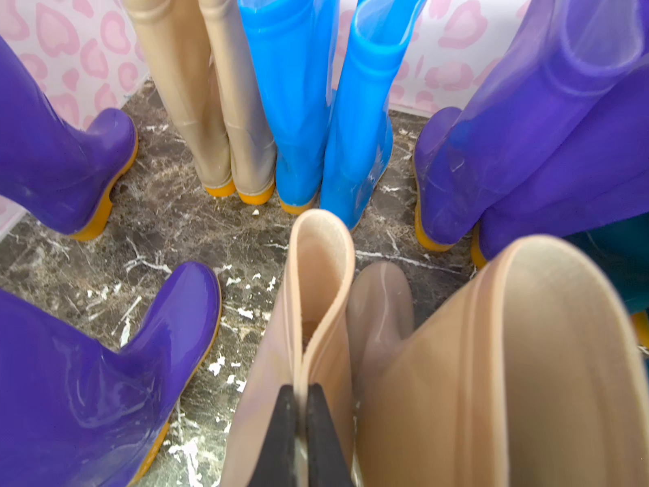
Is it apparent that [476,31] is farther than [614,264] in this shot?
Yes

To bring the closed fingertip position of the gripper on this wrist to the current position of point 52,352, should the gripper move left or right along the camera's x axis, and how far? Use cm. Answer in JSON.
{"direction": "left", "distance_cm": 15.6}

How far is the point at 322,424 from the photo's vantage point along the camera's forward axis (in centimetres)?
7.4

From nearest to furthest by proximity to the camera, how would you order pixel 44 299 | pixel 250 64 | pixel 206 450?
1. pixel 250 64
2. pixel 206 450
3. pixel 44 299

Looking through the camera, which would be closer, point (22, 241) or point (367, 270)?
point (367, 270)

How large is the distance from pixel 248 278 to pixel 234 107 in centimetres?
20.8

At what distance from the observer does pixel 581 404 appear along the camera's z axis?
0.352 feet

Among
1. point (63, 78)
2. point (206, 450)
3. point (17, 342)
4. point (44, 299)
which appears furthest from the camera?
point (63, 78)

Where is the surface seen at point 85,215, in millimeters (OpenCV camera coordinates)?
(-354, -38, 366)

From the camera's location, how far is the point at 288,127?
0.269 m

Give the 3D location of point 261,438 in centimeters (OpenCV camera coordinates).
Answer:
(-2.9, 8.3, 12.1)

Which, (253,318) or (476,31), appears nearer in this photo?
(253,318)

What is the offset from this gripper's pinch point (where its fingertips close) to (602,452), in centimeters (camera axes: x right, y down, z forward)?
(9.9, 1.2, 0.4)

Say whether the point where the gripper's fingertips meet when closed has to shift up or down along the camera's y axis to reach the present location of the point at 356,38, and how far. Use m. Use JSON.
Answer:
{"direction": "up", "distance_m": 0.163}

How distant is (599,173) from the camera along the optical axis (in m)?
0.247

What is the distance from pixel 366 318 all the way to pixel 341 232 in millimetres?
226

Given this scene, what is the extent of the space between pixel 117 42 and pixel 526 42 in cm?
73.5

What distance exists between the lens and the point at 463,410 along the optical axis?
0.308 ft

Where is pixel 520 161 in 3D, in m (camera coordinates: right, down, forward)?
(0.151, -0.060, 0.231)

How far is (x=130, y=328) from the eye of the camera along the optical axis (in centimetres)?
34.0

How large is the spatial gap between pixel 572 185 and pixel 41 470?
17.40 inches

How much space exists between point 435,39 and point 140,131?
0.547 meters

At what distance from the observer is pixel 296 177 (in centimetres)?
35.4

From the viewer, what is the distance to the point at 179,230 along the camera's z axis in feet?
1.335

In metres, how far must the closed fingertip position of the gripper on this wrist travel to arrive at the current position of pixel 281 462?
0.033

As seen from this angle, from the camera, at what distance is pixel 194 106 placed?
0.932ft
